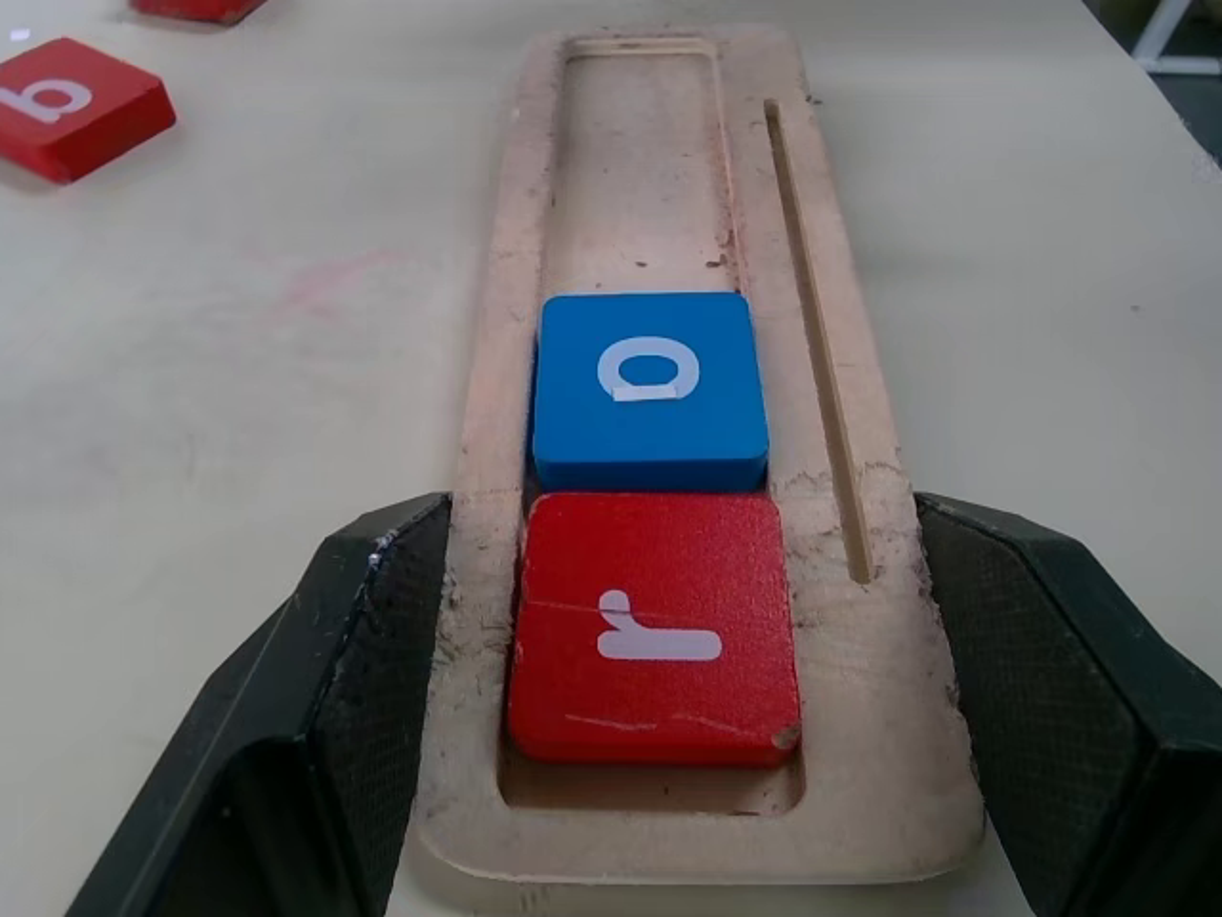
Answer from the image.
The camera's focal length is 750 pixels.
Which is further off, the wooden tray or the small blue square? Answer: wooden tray
How wide does the hand have to open to take the red letter block at (655,631)? Report lengths in millimetres. Leave out the unit. Answer: 31
What gripper opening do I need for the small blue square? Report lengths in millimetres. Leave out the unit. Answer: 31
